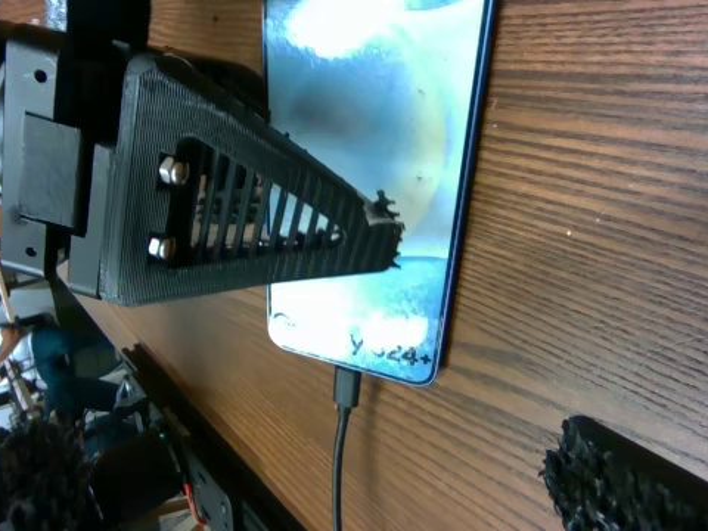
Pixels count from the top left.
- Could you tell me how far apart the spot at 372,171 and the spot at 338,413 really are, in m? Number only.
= 0.136
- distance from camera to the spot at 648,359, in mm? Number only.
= 138
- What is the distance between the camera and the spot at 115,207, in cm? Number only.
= 11.6
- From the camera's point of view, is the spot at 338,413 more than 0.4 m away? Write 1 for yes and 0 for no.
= 0
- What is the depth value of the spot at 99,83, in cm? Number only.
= 12.1
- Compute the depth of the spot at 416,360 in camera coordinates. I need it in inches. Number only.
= 7.8
